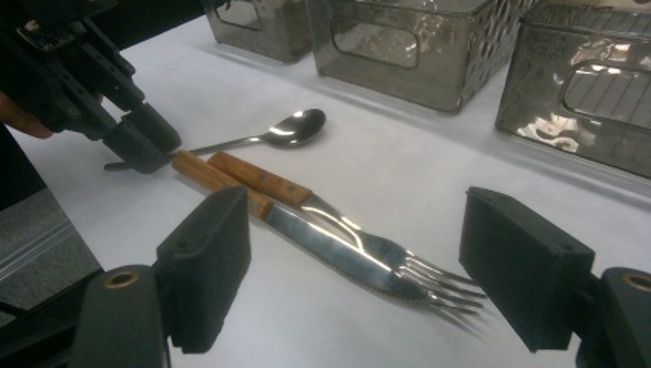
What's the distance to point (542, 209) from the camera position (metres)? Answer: 0.190 m.
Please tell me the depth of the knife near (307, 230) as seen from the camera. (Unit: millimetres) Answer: 192 mm.
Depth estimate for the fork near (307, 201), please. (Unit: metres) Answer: 0.194 m.
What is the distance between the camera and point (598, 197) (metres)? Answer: 0.190 m.
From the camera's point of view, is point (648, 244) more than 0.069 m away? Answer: Yes.
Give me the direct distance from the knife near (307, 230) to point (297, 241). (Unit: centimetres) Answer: 0.9 cm.
